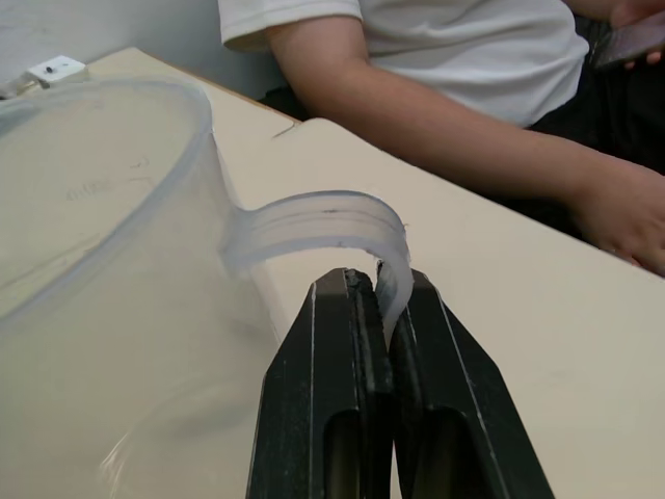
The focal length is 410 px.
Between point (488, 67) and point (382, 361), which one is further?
point (488, 67)

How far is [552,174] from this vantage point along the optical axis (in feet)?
1.167

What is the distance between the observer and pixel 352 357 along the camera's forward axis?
60mm

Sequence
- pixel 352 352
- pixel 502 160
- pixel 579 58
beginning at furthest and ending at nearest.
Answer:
pixel 579 58 → pixel 502 160 → pixel 352 352

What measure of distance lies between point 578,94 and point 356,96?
31.9 cm

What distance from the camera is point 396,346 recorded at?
6.6cm

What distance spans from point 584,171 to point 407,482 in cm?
37.4

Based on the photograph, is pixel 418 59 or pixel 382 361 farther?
pixel 418 59

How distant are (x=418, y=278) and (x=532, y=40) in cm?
48.4

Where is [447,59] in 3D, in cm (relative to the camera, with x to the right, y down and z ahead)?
(12.3, -20.2, 43.6)

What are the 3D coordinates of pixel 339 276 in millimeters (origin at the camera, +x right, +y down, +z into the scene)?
(1, 6, 78)

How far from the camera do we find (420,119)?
0.359 m

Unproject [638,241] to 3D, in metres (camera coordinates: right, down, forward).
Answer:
(0.266, -0.005, 0.350)

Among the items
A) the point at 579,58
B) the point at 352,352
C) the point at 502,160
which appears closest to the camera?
the point at 352,352

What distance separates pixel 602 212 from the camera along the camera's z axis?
0.361 meters

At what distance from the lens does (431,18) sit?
0.426 metres

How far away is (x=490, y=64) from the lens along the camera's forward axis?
1.450 ft

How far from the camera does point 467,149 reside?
354 millimetres

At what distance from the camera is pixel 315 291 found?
73 mm

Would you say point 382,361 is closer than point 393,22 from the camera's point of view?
Yes

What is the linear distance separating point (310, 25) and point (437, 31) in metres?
0.139

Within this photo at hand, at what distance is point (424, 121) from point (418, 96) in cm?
2.7
